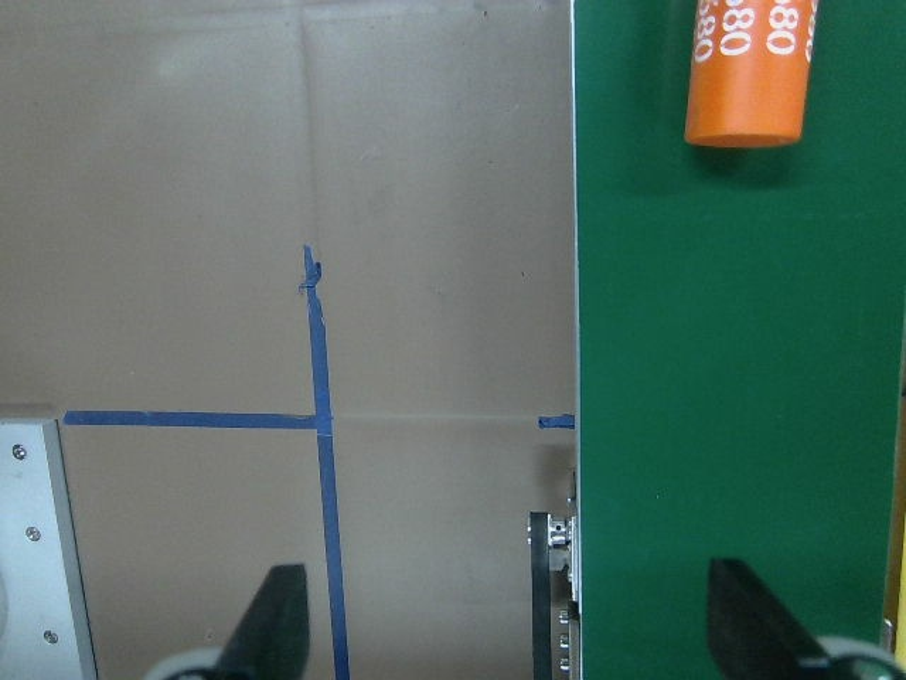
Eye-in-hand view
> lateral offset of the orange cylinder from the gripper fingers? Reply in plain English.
103 millimeters right, more or less.
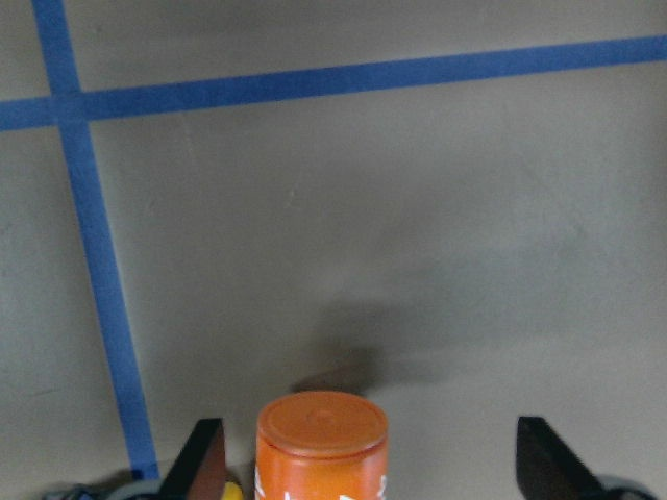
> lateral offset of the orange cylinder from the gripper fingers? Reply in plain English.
18 millimeters left, more or less.
